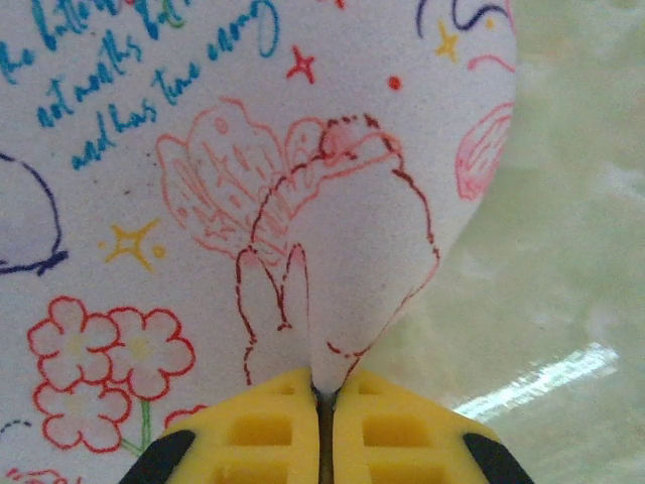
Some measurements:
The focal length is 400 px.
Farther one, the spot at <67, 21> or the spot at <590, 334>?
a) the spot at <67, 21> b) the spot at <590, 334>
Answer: b
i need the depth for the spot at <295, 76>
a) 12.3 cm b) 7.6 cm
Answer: b
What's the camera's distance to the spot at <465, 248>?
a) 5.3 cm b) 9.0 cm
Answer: b
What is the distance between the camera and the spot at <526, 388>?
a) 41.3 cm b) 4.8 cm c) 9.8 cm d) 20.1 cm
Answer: c
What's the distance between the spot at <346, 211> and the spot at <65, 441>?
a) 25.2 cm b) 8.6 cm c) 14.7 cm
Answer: b
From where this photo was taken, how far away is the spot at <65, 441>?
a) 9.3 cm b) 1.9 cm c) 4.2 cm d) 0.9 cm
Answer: a
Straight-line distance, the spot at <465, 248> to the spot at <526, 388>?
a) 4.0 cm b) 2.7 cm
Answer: a
